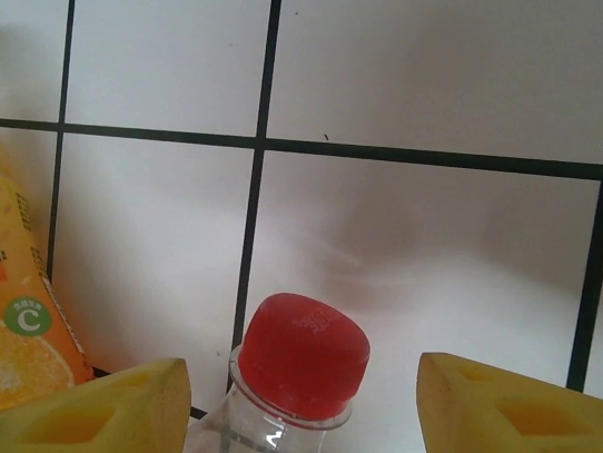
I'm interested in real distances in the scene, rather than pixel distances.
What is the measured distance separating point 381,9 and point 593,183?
0.076 metres

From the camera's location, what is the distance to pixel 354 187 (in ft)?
0.444

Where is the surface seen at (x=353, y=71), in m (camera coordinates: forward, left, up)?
(0.134, -0.016, 0.048)

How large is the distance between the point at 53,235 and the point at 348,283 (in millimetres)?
136

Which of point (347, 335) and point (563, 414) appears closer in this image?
point (563, 414)

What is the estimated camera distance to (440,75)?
0.124m

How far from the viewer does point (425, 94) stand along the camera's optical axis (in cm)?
12.6

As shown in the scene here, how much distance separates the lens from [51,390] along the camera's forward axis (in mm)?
144

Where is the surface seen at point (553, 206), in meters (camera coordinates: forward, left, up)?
(0.114, -0.065, 0.005)

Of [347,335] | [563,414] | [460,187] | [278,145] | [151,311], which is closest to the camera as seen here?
[563,414]

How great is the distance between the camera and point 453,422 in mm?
75

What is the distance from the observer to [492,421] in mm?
64

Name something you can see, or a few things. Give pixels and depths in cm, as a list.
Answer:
- red-capped bottle (304, 348): 9.8 cm

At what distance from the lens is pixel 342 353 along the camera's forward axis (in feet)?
0.326

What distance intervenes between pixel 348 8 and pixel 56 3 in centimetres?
13.6

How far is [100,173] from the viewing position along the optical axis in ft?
0.585

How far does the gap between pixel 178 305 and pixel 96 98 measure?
0.303 ft

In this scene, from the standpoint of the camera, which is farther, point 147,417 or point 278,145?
point 278,145
